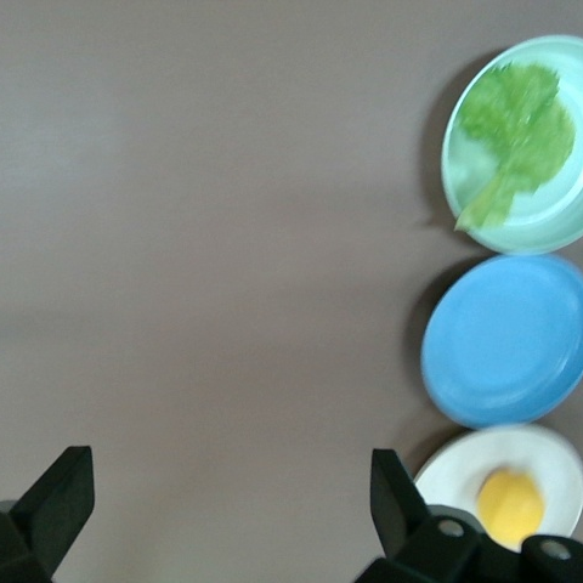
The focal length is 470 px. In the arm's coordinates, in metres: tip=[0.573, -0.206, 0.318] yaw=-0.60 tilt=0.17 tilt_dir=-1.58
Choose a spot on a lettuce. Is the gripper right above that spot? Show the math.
Lettuce: at (513, 112)
Where the gripper would land: (220, 286)
Error right in the image ≈ 0.284 m
Error up in the image ≈ 0.163 m
Image right, in the arm's axes = (cos(yaw), sin(yaw)) = (cos(-0.60), sin(-0.60)) = (0.825, -0.565)
Image up, in the arm's axes = (-sin(yaw), cos(yaw)) = (0.565, 0.825)
Move = error right × image right + error up × image up = 0.284 × (0.825, -0.565) + 0.163 × (0.565, 0.825) = (0.326, -0.026) m
New position = tip + move = (0.573, -0.206) + (0.326, -0.026) = (0.899, -0.232) m
Distance to move = √(0.326² + (-0.026)²) = 0.327 m
Lined up (within 0.02 m)? 0.327 ≥ 0.02, so no
